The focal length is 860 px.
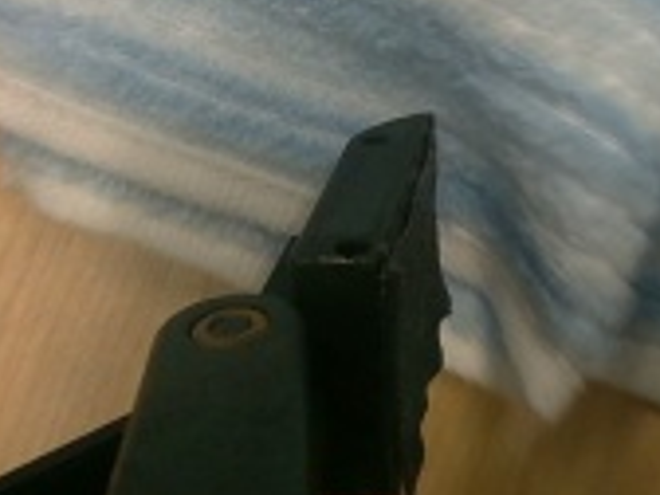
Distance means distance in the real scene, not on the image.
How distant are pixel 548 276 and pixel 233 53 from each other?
0.191 ft

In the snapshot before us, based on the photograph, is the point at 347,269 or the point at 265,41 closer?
the point at 347,269

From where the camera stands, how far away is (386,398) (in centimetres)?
7.8

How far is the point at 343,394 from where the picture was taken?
0.256 feet

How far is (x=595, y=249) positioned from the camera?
0.122m

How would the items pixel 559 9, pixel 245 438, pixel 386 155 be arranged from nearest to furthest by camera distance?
pixel 245 438
pixel 386 155
pixel 559 9

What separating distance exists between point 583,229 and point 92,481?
76 millimetres

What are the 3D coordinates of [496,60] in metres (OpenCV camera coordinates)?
(0.025, -0.028, 0.123)

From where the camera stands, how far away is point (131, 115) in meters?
0.136

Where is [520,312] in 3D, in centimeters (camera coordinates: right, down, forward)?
(2.8, 1.0, 12.6)

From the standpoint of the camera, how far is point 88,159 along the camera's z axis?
138mm

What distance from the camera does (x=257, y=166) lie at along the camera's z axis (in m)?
0.132

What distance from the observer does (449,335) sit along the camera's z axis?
13.0 cm

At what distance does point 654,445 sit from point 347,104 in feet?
0.227

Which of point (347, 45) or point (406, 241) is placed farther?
point (347, 45)

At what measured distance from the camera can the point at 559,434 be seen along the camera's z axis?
0.127 meters

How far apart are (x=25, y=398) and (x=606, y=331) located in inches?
3.42

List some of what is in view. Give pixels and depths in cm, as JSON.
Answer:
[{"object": "towel", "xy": [599, 45], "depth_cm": 11.9}]
